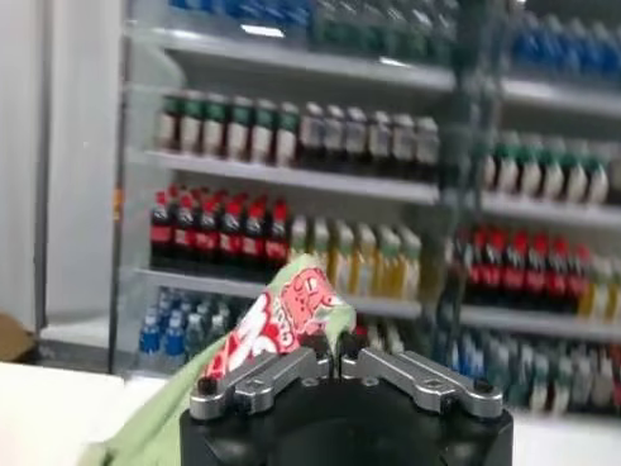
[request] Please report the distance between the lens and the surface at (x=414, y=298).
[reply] 1.31 metres
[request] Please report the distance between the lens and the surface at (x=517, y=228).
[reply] 1.58 metres
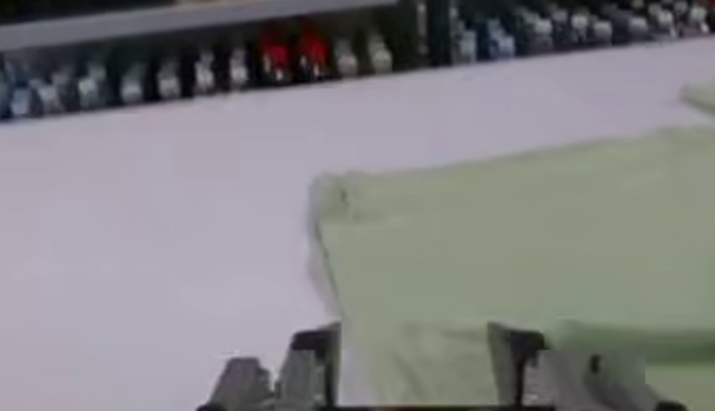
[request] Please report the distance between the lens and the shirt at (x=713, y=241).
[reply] 0.42 metres
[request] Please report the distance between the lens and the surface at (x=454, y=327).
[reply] 0.37 metres
